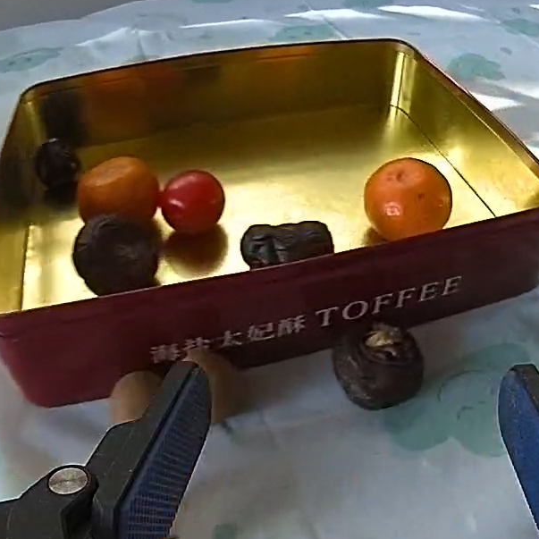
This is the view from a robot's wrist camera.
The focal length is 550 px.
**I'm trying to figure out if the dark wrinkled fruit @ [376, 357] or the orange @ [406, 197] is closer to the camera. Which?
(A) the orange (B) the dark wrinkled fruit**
(B)

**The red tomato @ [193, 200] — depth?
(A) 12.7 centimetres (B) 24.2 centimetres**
(B)

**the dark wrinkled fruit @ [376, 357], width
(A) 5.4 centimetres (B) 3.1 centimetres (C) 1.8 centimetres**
(B)

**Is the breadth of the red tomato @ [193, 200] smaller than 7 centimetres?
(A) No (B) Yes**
(B)

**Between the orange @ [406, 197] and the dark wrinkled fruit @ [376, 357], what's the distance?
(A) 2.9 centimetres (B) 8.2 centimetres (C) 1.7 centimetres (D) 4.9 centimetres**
(B)

